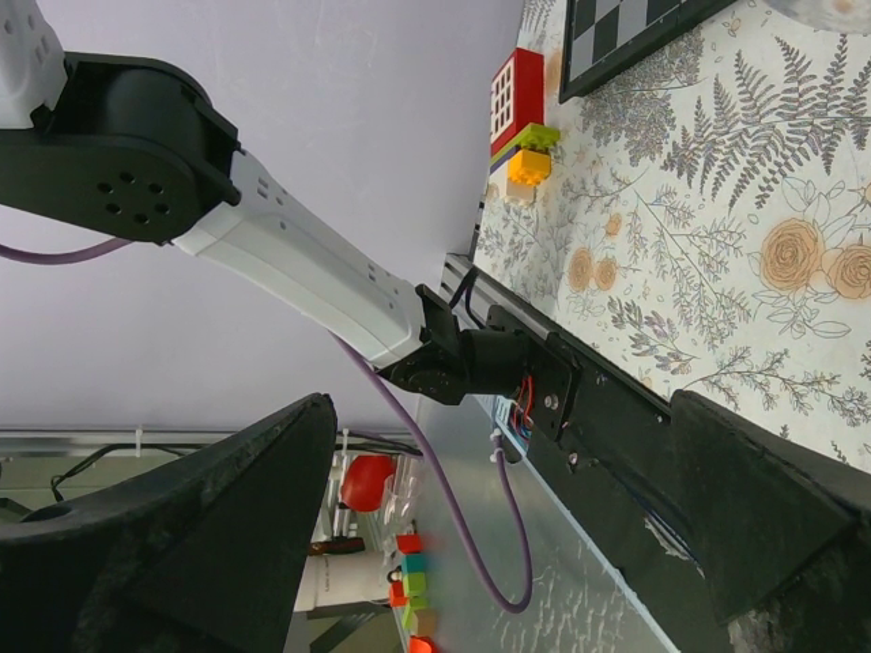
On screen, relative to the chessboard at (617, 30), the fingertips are lower.
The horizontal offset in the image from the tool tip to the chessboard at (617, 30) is 3.4 inches to the right.
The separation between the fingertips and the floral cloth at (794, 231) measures 9.4 inches.
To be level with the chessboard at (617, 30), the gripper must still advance 15.3 inches.
